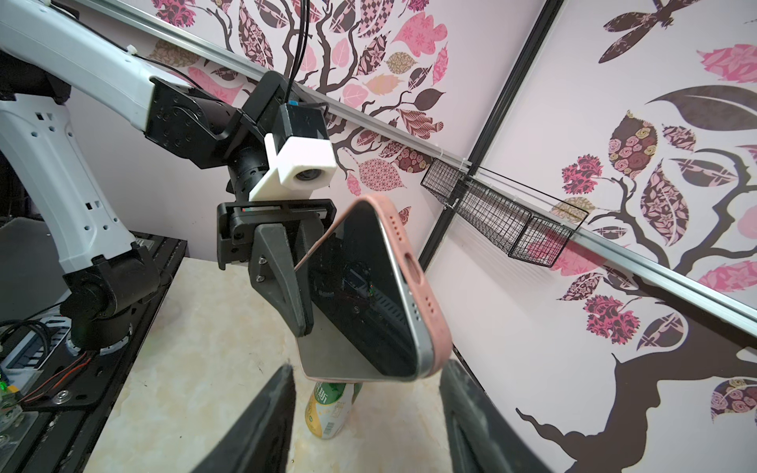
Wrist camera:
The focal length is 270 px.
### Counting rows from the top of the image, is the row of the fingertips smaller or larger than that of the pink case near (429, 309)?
Larger

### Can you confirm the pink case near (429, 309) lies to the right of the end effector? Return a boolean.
True

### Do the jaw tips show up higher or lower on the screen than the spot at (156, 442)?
Higher

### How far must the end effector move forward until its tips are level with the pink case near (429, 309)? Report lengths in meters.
~0.013 meters

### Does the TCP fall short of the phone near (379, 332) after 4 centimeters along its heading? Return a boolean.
False

